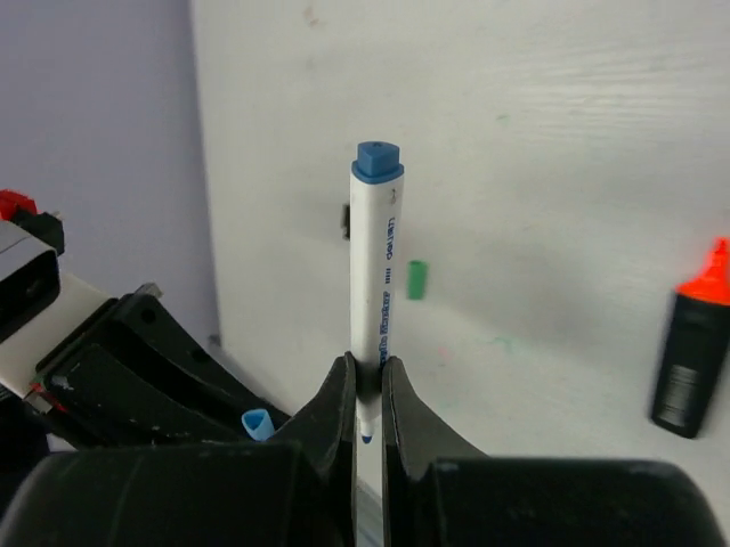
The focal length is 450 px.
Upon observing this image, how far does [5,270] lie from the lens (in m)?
0.173

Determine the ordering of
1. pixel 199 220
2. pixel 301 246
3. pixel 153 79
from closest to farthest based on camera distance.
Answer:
pixel 301 246, pixel 153 79, pixel 199 220

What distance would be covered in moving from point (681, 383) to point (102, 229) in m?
0.699

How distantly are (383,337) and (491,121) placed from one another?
0.658 ft

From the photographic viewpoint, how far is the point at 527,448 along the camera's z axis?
1.005 feet

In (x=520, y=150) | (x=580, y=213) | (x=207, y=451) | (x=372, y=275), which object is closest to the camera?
(x=207, y=451)

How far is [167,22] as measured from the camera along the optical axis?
2.043ft

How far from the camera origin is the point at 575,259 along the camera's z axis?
255 millimetres

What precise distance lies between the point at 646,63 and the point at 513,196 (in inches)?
3.74

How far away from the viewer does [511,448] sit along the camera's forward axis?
31.7cm

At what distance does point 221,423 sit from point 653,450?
0.754 ft

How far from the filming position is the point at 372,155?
4.12 inches

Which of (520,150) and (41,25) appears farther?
(41,25)

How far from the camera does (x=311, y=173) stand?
0.448m

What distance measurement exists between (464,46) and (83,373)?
0.281m

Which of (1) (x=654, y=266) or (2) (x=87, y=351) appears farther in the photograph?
(1) (x=654, y=266)

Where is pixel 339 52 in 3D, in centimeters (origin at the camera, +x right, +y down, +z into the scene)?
(-3.0, -19.5, 38.1)

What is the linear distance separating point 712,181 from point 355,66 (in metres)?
0.272

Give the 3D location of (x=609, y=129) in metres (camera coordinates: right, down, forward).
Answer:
(0.121, -0.078, 0.228)

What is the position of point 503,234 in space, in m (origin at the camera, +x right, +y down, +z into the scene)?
(0.084, -0.030, 0.290)

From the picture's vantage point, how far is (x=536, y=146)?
261 mm

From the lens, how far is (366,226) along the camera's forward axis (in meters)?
0.112

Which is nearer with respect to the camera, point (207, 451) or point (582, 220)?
point (207, 451)
